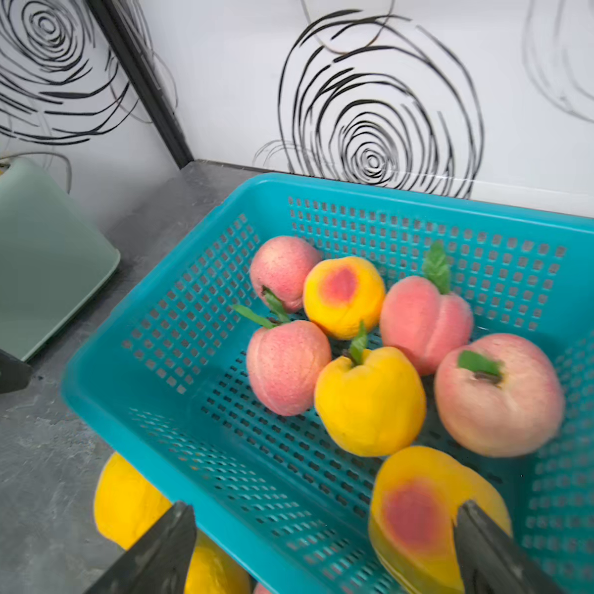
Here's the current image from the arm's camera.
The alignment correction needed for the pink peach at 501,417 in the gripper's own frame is 10.6 cm to the right and 6.4 cm down.
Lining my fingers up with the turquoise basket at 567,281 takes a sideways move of 17.8 cm to the right.
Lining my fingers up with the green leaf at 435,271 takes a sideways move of 8.5 cm to the right.
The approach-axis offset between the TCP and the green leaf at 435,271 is 18.1 cm.
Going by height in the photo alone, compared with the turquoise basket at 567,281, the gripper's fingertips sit lower.
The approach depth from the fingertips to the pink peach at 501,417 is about 8.8 cm.
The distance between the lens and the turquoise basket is 24.5 cm.
